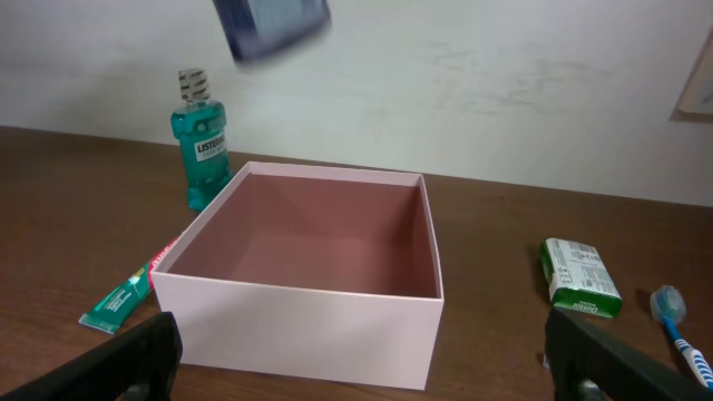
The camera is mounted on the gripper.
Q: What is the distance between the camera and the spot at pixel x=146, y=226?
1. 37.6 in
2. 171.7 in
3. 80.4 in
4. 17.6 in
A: 4. 17.6 in
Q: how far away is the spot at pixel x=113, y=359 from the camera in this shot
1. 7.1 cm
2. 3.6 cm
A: 1. 7.1 cm
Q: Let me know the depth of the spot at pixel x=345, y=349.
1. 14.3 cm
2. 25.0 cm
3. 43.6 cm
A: 2. 25.0 cm
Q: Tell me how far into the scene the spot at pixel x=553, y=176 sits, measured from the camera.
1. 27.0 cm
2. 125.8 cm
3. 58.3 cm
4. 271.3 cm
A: 3. 58.3 cm
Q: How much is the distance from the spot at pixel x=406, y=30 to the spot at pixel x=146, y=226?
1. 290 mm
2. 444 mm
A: 2. 444 mm
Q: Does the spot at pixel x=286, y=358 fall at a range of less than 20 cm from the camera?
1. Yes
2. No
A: 2. No
